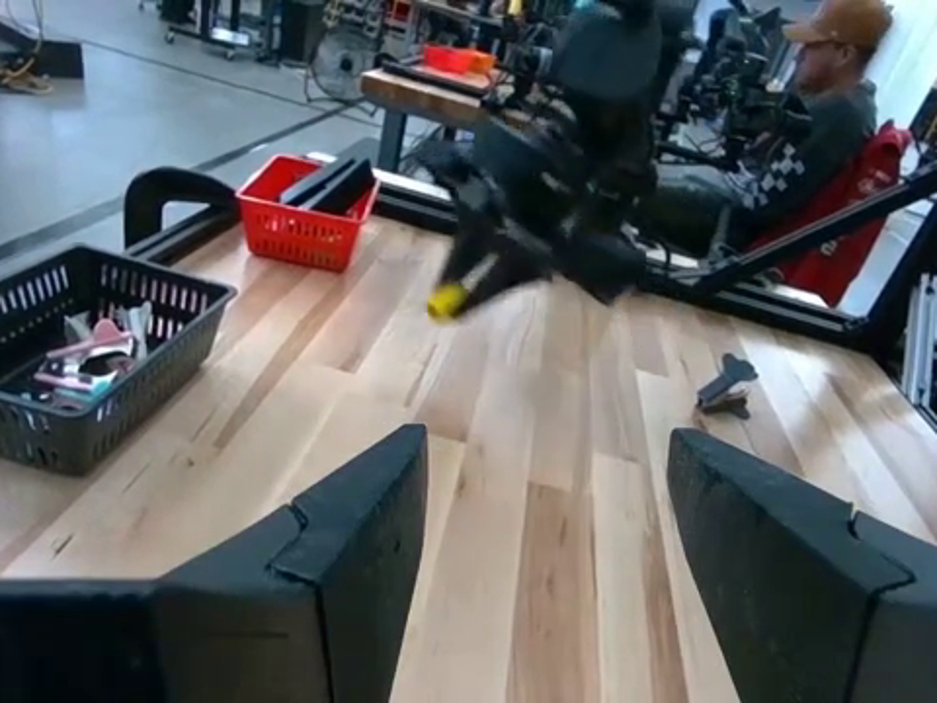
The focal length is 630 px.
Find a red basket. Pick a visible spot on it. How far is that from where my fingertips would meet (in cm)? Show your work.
Where the fingertips would meet: at (552, 467), depth ≈ 11.0 cm
Red basket: at (297, 235), depth ≈ 57.7 cm
Ahead = object depth − fingertip depth = 57.7 − 11.0 = 46.7 cm
Right of the fingertips ≈ -19.0 cm
Down from the fingertips ≈ -13.0 cm
Distance = √(ahead² + right² + down²) = √(46.7² + (-19.0)² + (-13.0)²) = 52.1 cm
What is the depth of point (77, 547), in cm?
28.8
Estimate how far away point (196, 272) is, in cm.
53.0
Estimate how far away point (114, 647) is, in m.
0.035
